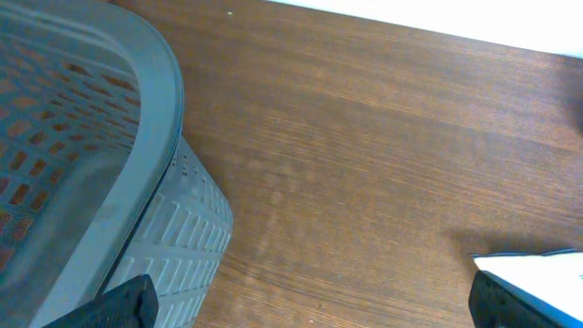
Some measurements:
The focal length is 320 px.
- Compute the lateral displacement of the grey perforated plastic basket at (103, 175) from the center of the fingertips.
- left: 10.8 inches
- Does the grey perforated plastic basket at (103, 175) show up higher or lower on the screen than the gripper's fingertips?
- higher
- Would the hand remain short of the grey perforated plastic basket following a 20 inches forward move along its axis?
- no
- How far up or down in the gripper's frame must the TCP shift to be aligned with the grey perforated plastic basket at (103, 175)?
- down: 4.2 inches
